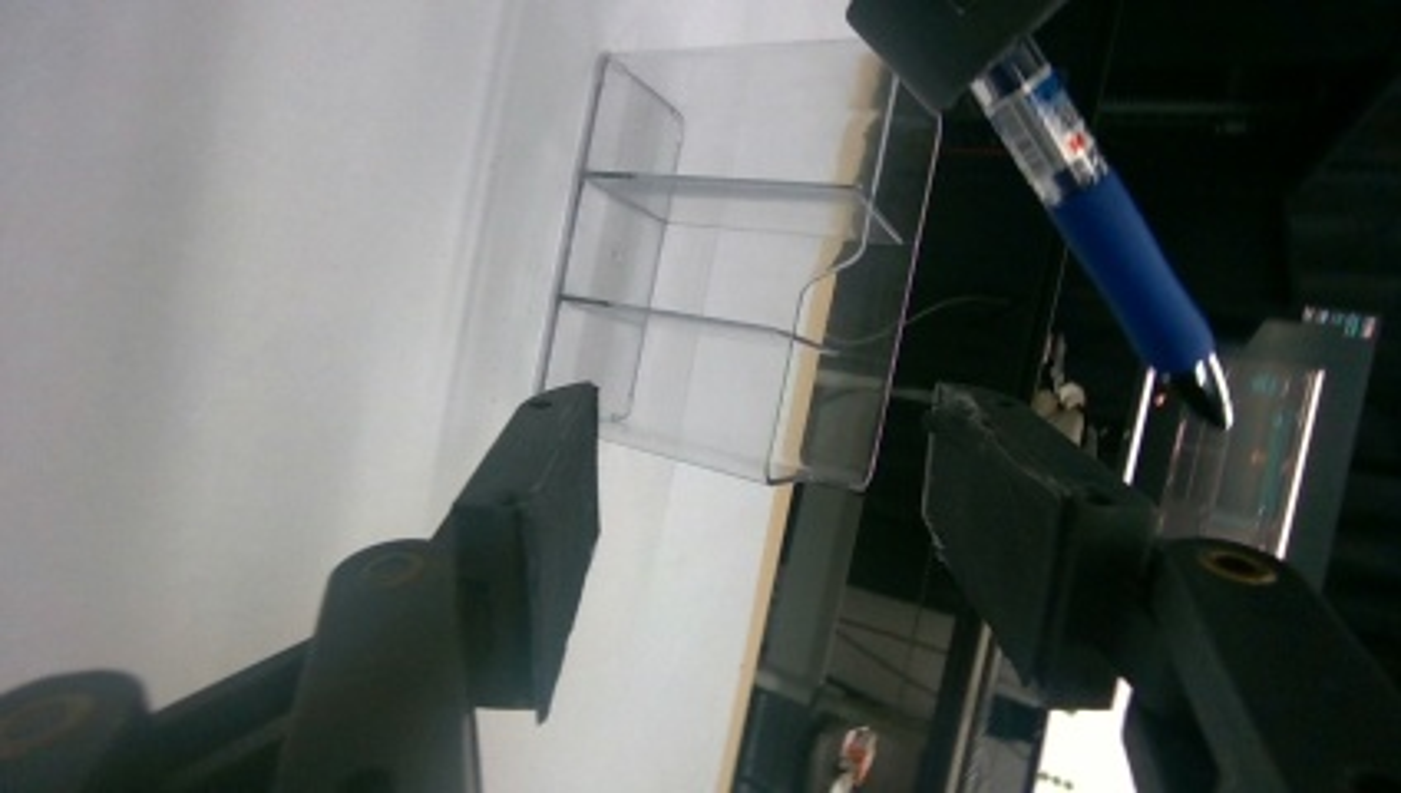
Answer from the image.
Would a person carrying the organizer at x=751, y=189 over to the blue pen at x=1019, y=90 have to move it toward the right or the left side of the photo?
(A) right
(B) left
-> (A) right
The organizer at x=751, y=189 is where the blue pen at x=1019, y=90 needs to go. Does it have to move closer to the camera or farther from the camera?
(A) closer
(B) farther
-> (B) farther
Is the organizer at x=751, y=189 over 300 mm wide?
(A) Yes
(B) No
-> (B) No
